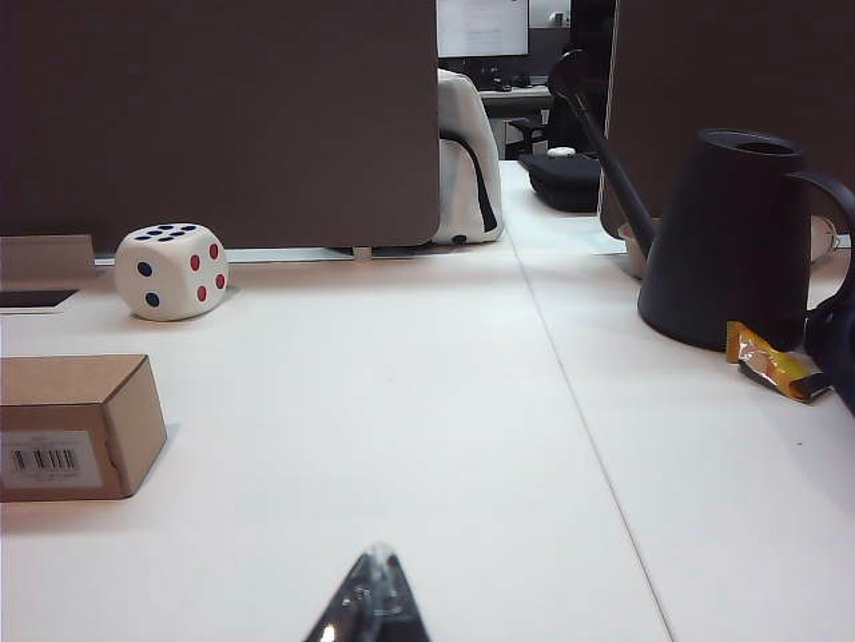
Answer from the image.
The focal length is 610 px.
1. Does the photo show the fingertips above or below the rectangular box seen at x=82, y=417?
below
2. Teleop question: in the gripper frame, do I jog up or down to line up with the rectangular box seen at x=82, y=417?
down
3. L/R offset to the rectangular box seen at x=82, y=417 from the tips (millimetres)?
197 mm left
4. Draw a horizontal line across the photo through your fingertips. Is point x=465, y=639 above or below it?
below
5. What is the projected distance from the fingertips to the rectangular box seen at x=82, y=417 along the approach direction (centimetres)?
20.2 cm
